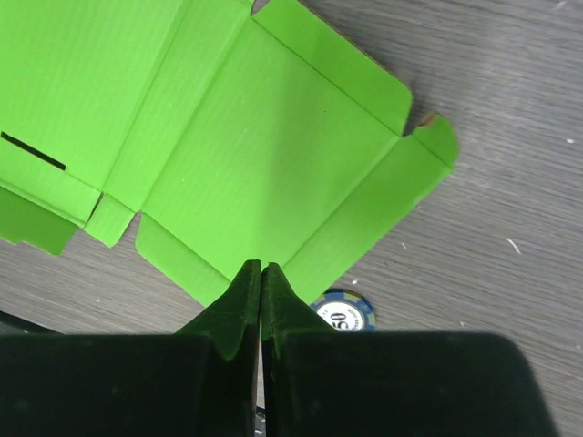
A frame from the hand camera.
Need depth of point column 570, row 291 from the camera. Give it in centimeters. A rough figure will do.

20

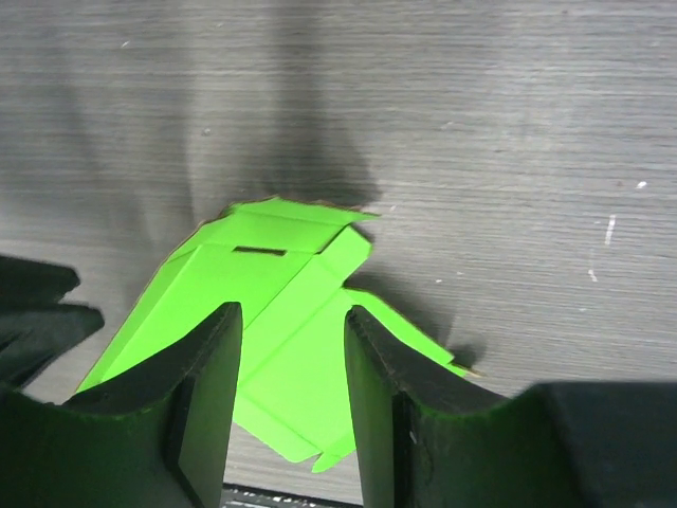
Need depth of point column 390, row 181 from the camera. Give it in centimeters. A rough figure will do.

23

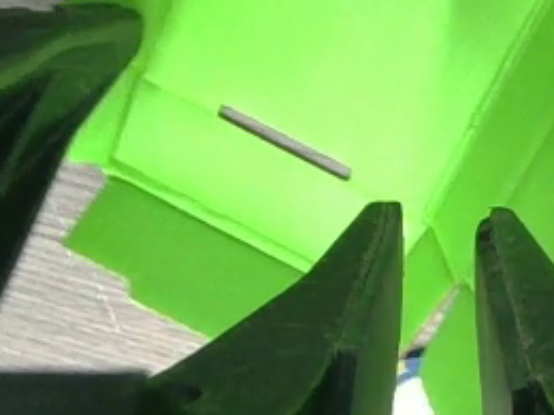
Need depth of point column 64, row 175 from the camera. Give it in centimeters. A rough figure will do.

25

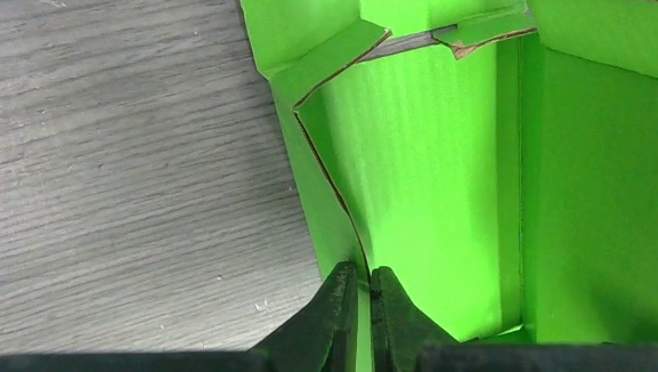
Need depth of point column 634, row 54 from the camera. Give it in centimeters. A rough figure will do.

10

